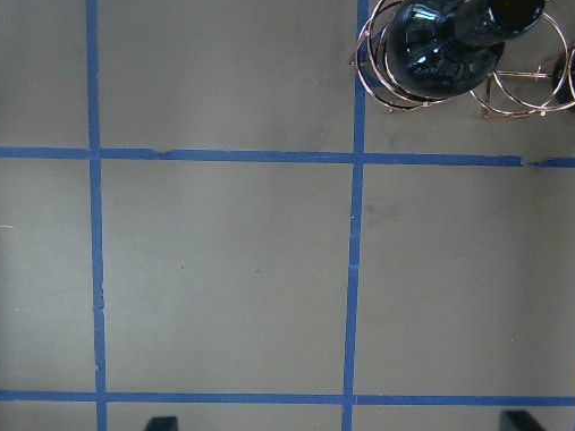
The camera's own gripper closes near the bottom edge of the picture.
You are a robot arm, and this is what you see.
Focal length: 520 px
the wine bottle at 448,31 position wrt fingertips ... 71 mm to the right, then 156 mm up, then 140 mm forward
